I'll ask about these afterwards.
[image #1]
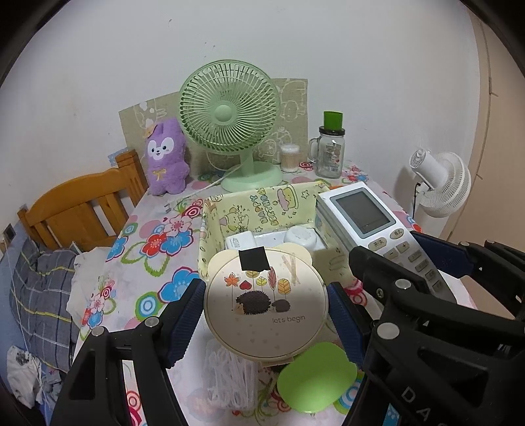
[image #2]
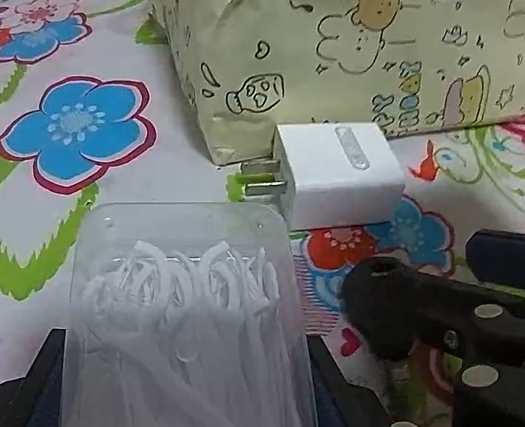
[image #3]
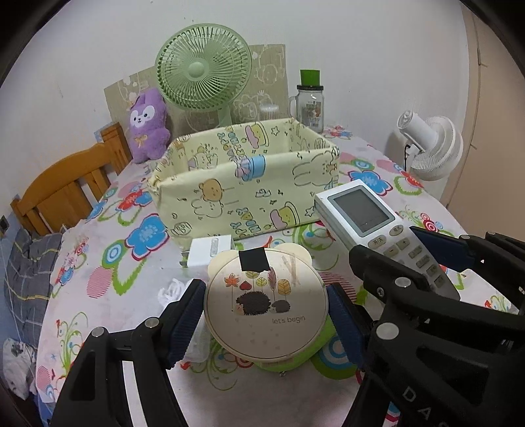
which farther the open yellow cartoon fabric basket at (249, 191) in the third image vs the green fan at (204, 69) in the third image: green fan
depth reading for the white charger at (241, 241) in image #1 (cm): 32
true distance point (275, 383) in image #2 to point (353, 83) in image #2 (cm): 13
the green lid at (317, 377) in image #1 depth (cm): 18
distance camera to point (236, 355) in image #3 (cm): 9
